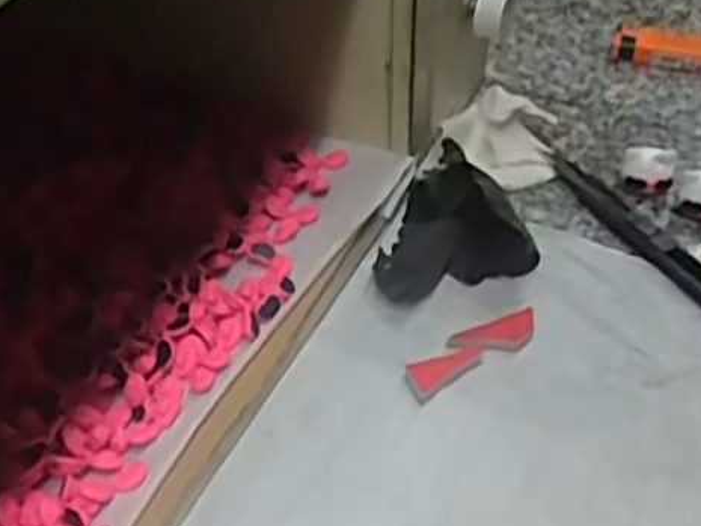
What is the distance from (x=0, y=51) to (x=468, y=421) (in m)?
0.276

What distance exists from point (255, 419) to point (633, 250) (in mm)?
187

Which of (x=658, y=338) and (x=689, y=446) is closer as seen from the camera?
(x=689, y=446)

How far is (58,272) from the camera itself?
41.7cm

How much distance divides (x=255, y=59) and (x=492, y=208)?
130 mm

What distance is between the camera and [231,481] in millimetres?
381

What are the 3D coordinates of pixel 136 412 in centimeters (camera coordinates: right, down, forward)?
(-7.6, 5.3, 38.7)

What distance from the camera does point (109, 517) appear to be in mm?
357

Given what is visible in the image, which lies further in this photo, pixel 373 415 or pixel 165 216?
pixel 165 216

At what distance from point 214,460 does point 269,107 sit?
0.591 ft

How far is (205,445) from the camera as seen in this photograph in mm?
384

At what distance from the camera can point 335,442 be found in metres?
0.393

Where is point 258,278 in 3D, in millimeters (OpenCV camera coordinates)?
(-36, 6, 431)

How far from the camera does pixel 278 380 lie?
41.1 centimetres

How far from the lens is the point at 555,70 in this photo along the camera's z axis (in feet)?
1.944

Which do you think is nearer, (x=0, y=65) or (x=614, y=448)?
(x=614, y=448)

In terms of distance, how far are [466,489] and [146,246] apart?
0.164 metres

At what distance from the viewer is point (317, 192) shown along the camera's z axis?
1.550 ft

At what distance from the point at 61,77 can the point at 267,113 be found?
9.7 centimetres

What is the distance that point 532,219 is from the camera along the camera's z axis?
49.8 centimetres

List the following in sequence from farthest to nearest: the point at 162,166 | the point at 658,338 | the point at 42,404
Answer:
the point at 162,166 > the point at 658,338 > the point at 42,404

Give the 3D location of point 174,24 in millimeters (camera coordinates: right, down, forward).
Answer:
(-79, -107, 495)

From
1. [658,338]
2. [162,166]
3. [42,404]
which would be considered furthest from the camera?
[162,166]
